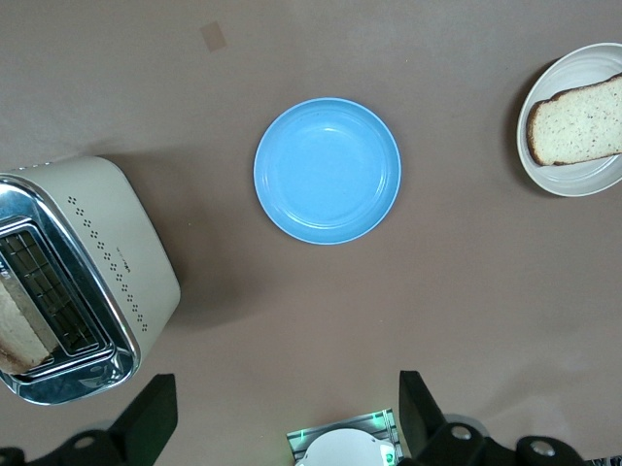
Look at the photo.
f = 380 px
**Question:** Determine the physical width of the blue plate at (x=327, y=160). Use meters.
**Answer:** Roughly 0.198 m.

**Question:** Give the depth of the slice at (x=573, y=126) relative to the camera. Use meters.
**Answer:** I'd say 0.510 m.

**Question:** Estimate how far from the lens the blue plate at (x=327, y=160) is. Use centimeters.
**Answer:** It's about 51.7 cm away.

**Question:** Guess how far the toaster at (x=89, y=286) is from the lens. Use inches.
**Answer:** About 14.8 in from the camera.

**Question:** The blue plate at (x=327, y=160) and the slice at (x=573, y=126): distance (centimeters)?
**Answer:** Around 34.1 cm.

